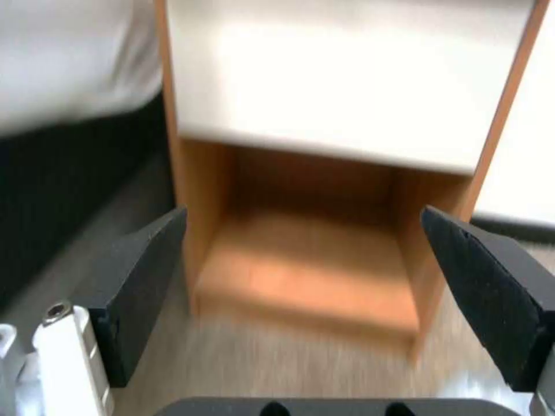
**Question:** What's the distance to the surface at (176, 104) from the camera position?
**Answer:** approx. 34.9 cm

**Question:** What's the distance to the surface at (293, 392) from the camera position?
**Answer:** approx. 42.5 cm

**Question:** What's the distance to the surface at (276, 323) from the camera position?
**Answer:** approx. 48.0 cm

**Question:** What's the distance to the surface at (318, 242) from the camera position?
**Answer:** approx. 52.0 cm

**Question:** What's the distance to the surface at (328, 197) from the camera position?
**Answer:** approx. 61.2 cm

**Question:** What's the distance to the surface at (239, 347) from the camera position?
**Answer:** approx. 46.0 cm

